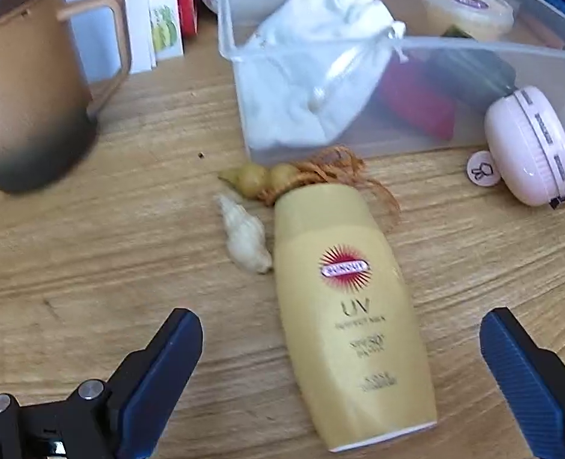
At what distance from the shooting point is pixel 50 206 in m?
0.182

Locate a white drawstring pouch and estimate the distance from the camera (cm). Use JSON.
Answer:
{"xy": [318, 57], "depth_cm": 13.5}

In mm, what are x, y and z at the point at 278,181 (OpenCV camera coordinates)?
(-2, -21, 166)

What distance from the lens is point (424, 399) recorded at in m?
0.100

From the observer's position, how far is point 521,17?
23.2cm

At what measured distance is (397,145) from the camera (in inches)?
7.47

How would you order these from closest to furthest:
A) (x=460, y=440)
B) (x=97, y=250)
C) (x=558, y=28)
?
(x=460, y=440) < (x=97, y=250) < (x=558, y=28)

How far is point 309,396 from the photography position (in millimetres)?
113

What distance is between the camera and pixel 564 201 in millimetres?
167

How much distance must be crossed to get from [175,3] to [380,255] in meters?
0.241

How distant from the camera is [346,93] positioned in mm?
154

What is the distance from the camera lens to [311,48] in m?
0.130

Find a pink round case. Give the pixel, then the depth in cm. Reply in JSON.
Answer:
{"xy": [532, 151], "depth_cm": 13.6}

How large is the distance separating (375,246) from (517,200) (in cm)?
10.8

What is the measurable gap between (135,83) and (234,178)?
0.145 m

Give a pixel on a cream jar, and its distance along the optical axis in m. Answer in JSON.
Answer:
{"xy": [469, 9], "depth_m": 0.192}

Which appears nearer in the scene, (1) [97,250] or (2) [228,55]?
(2) [228,55]

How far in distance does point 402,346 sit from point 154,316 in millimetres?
98

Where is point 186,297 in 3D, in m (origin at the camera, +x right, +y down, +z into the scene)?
(-0.041, 0.029, 0.151)

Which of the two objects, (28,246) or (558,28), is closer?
(28,246)

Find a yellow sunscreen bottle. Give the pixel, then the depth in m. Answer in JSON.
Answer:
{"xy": [351, 310], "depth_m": 0.117}

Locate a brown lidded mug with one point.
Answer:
(12, 75)
